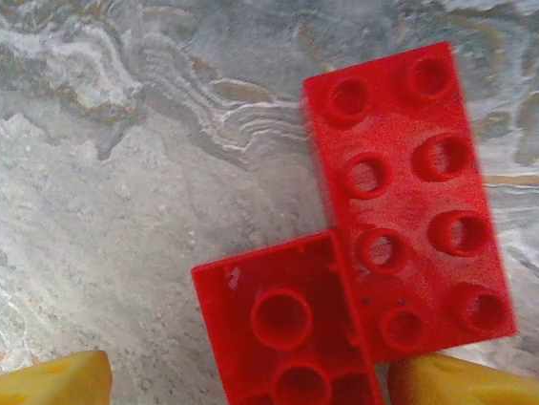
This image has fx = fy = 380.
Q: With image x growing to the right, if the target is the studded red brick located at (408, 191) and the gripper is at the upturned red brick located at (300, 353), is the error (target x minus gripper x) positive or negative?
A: Positive
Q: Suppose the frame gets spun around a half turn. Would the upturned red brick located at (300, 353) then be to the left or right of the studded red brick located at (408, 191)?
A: Right
